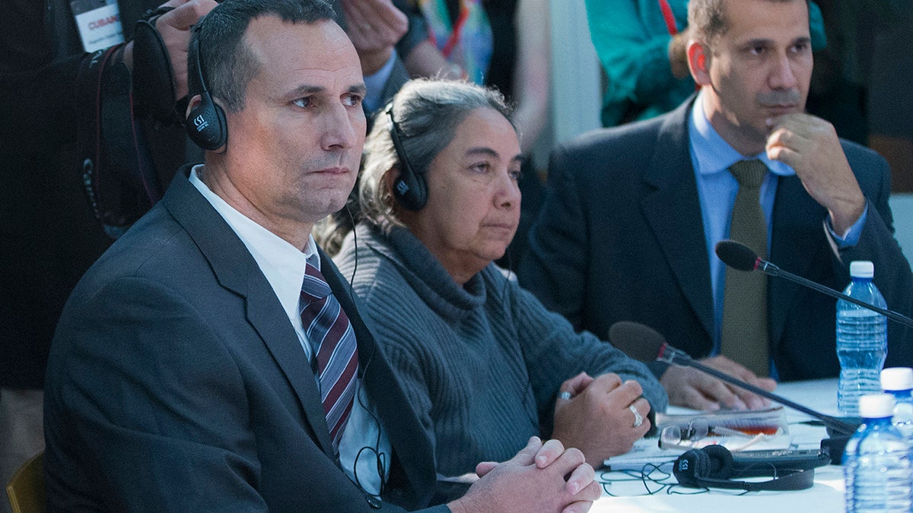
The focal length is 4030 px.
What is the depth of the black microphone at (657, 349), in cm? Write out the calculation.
Edge pixels: (609, 328), (852, 432)
Actual size parallel to the image plane ≈ 35.5 cm
Size in pixels = sqrt((852 - 609)^2 + (432 - 328)^2) = 264 px
Distance from the camera = focal length * actual size / size in pixels = 4030 * 35.5 / 264 = 541.9 cm
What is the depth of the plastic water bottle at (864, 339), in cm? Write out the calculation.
Edge pixels: (857, 261), (857, 417)
Actual size parallel to the image plane ≈ 21.8 cm
Size in pixels = 417 - 261 = 156 px
Distance from the camera = focal length * actual size / size in pixels = 4030 * 21.8 / 156 = 563.2 cm
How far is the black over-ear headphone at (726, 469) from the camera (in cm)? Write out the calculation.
Edge pixels: (673, 464), (813, 473)
Actual size parallel to the image plane ≈ 18.4 cm
Size in pixels = sqrt((813 - 673)^2 + (473 - 464)^2) = 140 px
Distance from the camera = focal length * actual size / size in pixels = 4030 * 18.4 / 140 = 529.7 cm
